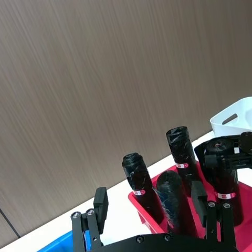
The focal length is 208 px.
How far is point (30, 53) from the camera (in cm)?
46.1
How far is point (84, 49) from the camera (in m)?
0.509
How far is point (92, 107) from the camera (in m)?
0.544
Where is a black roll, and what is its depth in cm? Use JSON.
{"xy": [171, 201], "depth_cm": 28.7}
